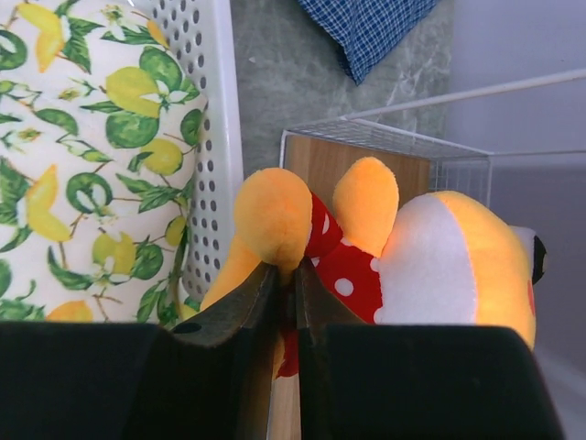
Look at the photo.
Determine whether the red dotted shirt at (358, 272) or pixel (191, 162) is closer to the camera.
The red dotted shirt at (358, 272), I think.
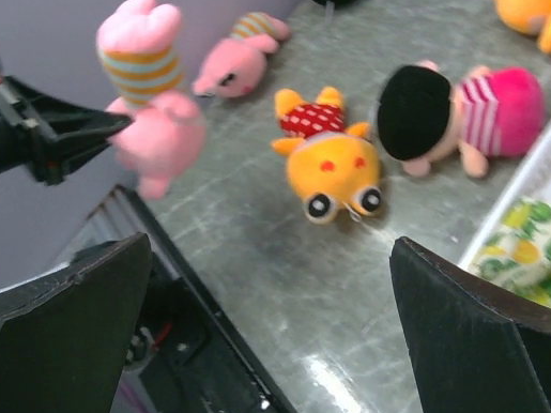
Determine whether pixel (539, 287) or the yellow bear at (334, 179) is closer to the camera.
Pixel (539, 287), I think.
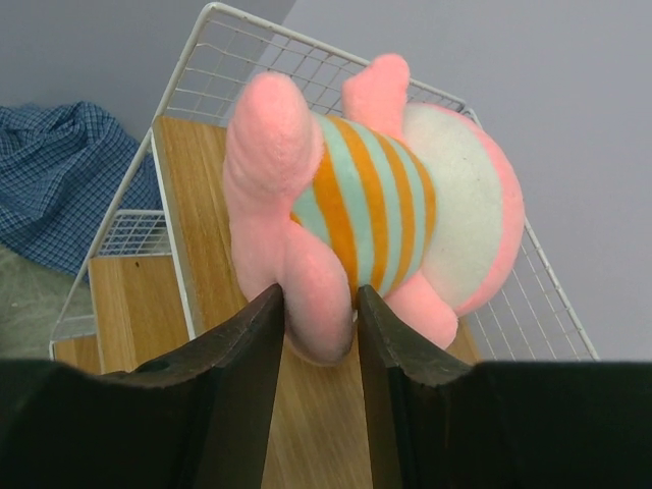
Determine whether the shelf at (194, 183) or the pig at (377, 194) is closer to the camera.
The pig, I think.
